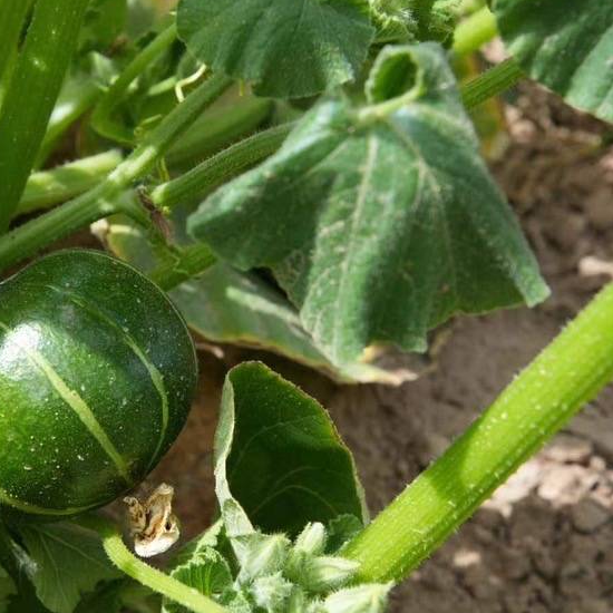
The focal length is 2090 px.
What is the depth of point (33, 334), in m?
0.84
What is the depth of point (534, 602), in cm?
98.8
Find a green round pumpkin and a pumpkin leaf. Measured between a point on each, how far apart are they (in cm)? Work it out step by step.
Green round pumpkin: pixel (58, 389), depth: about 83.0 cm
Pumpkin leaf: pixel (379, 214), depth: about 73.7 cm
Offset in the image plane: about 13.4 cm
Depth offset = 83.0 - 73.7 = 9.3 cm
Straight-line distance = sqrt(offset in the image plane^2 + depth offset^2) = sqrt(13.4^2 + 9.3^2) = 16.3 cm
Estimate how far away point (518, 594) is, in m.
0.99
